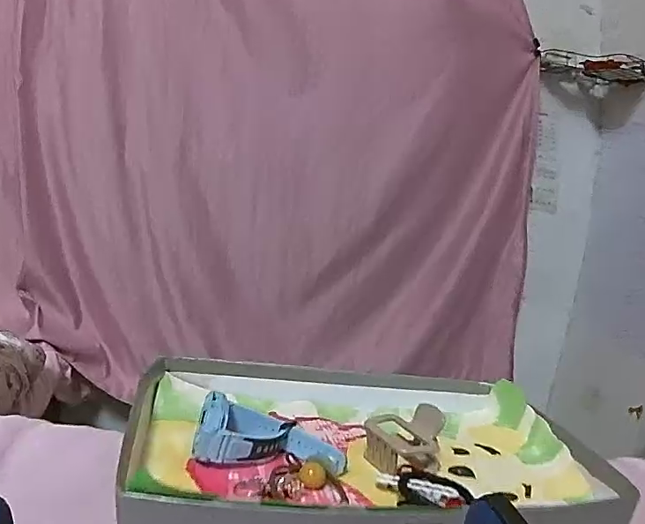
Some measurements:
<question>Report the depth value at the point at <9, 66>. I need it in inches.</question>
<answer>44.0 inches</answer>
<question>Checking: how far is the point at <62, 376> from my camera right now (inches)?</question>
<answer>43.8 inches</answer>
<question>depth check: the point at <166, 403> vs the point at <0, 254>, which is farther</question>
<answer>The point at <0, 254></answer>
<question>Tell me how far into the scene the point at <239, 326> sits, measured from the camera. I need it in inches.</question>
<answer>51.6 inches</answer>
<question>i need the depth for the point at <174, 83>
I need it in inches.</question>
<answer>47.6 inches</answer>
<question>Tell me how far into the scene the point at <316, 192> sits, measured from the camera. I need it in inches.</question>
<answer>50.7 inches</answer>
